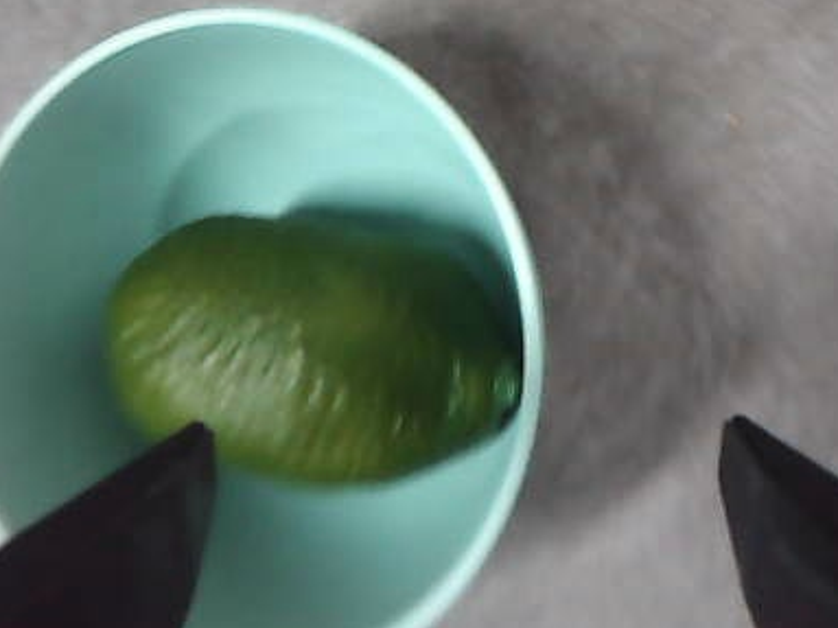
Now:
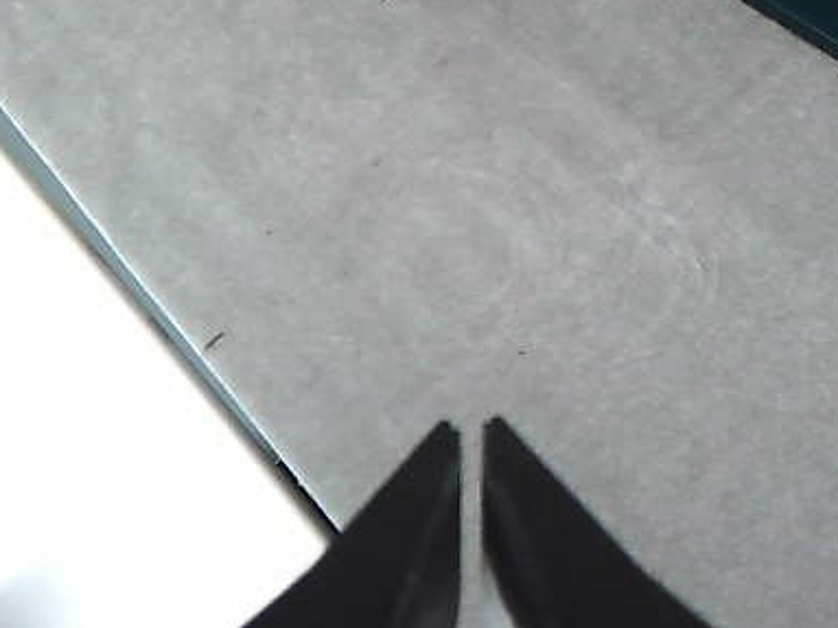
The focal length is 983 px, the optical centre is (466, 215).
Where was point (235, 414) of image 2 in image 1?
hidden
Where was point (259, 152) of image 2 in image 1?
[37, 78]
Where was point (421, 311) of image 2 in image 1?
hidden
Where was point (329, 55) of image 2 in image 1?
out of view
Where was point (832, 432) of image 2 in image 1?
out of view
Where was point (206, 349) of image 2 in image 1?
out of view
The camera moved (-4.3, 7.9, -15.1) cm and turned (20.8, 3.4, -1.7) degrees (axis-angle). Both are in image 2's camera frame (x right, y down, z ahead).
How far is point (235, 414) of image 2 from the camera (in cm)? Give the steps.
In image 1: hidden, so can't triangulate
Depth by eye ≈ 36.0 cm
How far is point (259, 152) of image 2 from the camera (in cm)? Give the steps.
In image 1: (37, 78)
Lens distortion: small
With the camera's turn undone = (37, 78) rotated by (-20.8, -3.4, 1.7) degrees = (-42, 426)
Shift in x = -42 − 259 = -301 px
Pixels from centre = -42 − 466 = -508 px
Depth = (focal length × move right − pixels from centre × move ahead) / shift = (983 × (-4.3) − (-508) × (-15.1)) / (-301) = (-4226.9 − 7670.8) / (-301) = -11897.7 / (-301) = 39.5 cm
